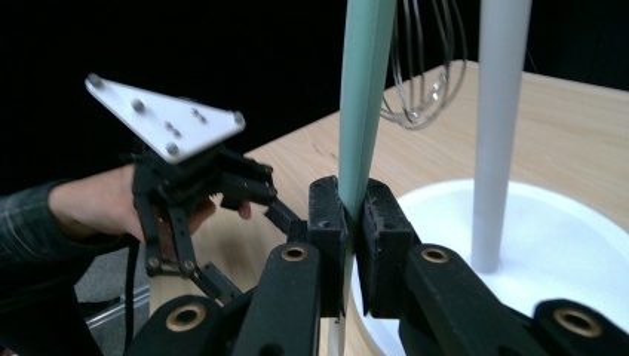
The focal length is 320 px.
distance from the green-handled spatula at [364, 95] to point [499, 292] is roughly 9 inches
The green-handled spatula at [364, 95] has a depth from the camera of 3 inches.
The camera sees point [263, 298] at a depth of 2 inches.
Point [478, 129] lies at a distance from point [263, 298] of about 7 inches.
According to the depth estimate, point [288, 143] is 20 inches from the camera.
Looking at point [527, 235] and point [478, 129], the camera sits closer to point [478, 129].
